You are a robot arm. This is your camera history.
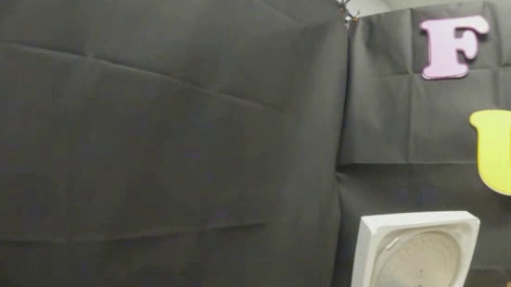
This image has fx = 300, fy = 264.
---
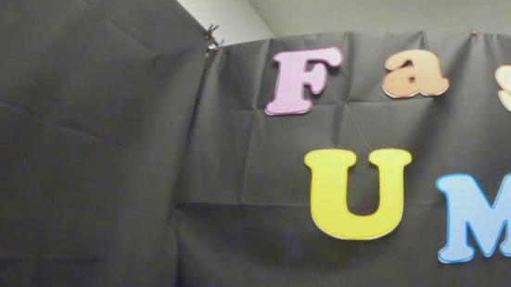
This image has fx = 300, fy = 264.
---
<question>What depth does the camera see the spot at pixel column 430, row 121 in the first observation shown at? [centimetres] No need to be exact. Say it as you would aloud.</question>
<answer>ninety-three centimetres</answer>
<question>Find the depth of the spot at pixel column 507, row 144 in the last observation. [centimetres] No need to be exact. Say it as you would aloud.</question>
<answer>seventy centimetres</answer>
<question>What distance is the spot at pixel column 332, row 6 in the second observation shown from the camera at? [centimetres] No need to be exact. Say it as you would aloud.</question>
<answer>two hundred sixty-eight centimetres</answer>
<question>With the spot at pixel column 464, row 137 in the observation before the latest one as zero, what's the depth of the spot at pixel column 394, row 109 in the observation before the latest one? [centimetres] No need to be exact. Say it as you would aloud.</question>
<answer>twenty-four centimetres</answer>
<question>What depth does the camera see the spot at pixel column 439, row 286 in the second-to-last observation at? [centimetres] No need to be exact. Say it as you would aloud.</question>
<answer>forty-two centimetres</answer>
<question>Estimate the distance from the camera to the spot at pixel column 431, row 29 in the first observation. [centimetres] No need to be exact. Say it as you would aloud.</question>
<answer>one hundred four centimetres</answer>
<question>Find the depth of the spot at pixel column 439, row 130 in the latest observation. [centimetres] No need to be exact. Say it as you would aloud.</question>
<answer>eighty-four centimetres</answer>
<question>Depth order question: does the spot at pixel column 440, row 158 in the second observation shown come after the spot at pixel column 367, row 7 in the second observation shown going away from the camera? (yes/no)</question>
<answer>no</answer>
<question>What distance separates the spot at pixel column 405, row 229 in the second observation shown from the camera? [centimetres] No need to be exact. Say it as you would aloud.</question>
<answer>seventy-six centimetres</answer>
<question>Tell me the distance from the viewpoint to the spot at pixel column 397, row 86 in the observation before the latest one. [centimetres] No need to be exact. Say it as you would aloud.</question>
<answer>one hundred nine centimetres</answer>
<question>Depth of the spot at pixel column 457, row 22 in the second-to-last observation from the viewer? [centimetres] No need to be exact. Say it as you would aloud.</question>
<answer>ninety-six centimetres</answer>
